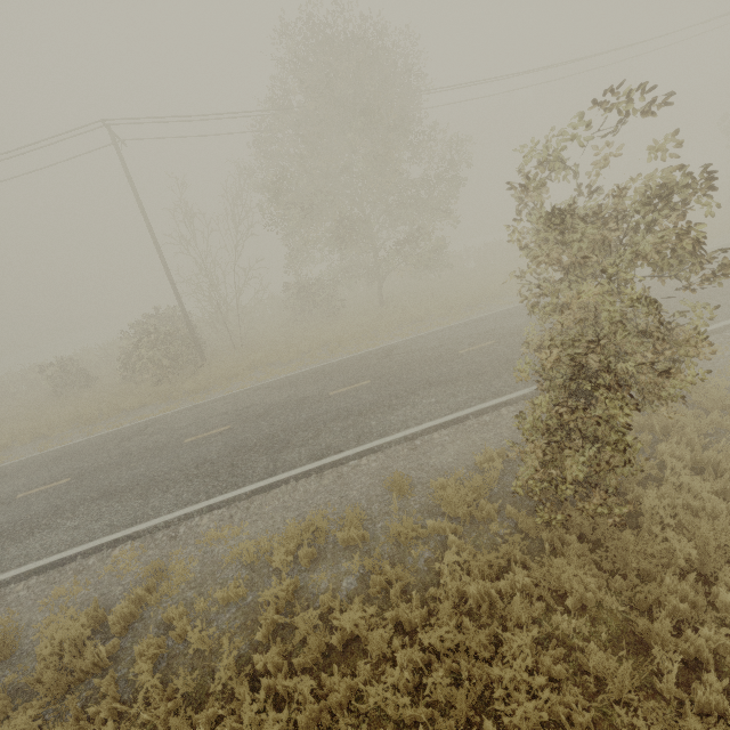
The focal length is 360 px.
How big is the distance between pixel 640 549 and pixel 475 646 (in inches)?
113

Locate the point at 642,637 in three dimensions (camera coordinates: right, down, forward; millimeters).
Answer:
(3546, 3473, 4660)

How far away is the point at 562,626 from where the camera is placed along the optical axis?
4.93 metres

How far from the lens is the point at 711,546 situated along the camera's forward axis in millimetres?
5012

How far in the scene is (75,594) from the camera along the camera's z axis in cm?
736

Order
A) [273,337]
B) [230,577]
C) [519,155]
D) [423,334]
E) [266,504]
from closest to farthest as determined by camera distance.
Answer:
[230,577] < [266,504] < [423,334] < [273,337] < [519,155]

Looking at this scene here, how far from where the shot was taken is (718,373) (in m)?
9.17

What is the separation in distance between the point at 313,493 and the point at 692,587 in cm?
673

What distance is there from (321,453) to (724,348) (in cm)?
1153

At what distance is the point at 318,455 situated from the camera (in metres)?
9.61

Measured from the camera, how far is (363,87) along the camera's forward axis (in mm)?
16844

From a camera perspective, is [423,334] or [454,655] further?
[423,334]

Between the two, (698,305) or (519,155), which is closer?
(698,305)

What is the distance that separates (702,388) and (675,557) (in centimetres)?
495

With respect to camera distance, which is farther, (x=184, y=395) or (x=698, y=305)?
(x=184, y=395)

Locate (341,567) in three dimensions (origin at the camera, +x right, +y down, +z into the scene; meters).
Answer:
(-0.42, 3.62, 6.52)

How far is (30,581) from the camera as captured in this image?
7.97m

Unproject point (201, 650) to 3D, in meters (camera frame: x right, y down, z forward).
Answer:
(-2.59, 4.51, 5.77)

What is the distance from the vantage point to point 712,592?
4875mm

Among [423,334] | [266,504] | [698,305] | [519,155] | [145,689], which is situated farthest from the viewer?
[519,155]
